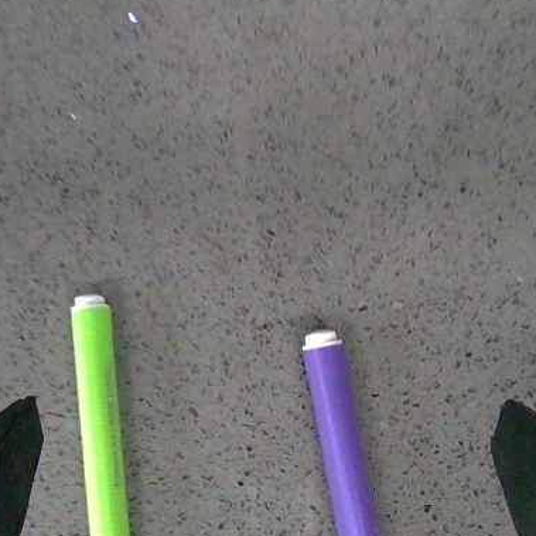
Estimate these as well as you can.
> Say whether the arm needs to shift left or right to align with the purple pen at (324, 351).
Right.
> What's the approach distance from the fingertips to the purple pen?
About 9.6 cm.
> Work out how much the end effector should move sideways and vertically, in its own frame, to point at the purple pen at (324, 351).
3.4 cm to the right, 5.1 cm down.
